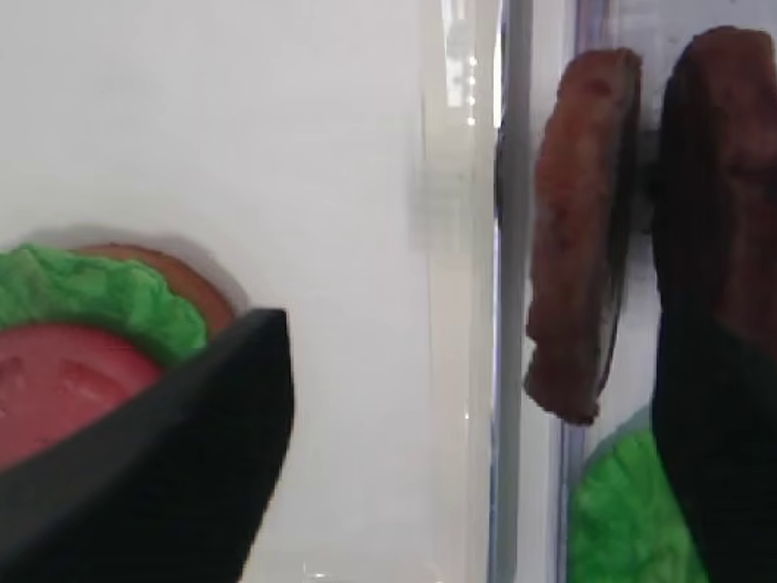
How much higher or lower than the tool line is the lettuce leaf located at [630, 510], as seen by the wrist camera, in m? Down 0.109 meters
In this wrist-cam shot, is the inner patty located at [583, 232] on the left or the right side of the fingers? Right
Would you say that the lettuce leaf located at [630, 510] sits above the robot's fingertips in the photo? No
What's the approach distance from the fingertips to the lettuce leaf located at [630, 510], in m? 0.077 meters
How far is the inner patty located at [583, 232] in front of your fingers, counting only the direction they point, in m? 0.026 meters
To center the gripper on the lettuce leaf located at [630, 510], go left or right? Right
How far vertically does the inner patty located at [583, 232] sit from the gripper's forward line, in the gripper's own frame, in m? Up 0.011 meters
